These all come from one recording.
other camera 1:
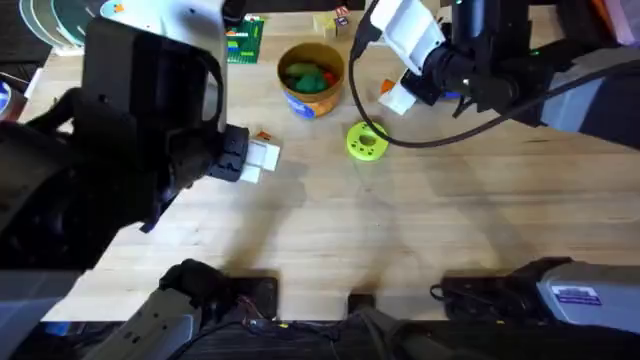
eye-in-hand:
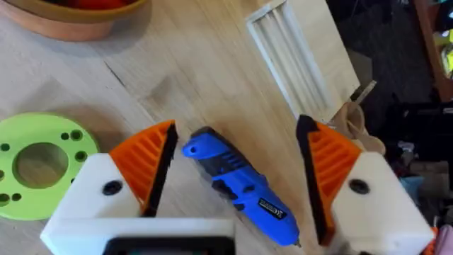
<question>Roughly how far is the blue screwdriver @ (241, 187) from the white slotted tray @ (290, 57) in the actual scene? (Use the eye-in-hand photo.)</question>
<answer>7.9 inches</answer>
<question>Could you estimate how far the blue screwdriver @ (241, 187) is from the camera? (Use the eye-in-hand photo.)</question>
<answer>11.7 inches</answer>
